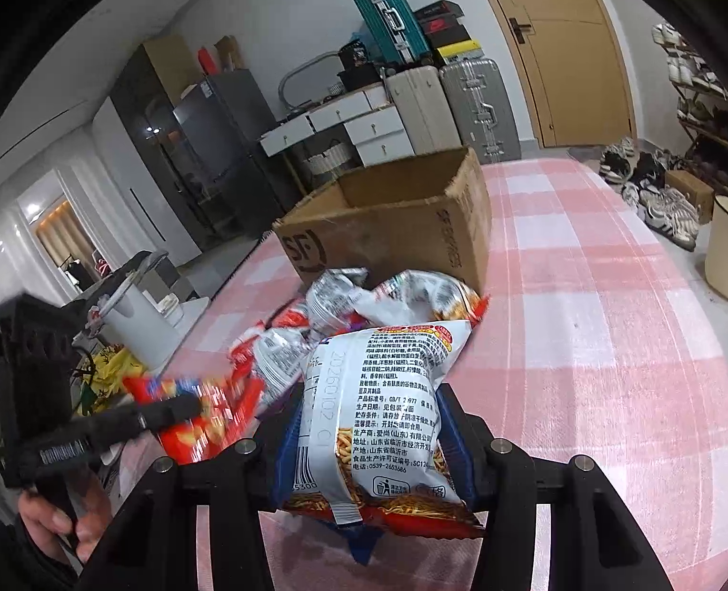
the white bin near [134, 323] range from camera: 61 cm.
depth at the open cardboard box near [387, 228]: 24 cm.
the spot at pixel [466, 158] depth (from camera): 25 cm.
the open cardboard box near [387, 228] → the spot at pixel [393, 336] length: 15 cm.
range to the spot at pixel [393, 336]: 11 cm.
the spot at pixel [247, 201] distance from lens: 224 cm.
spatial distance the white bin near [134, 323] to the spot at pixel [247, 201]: 188 cm.
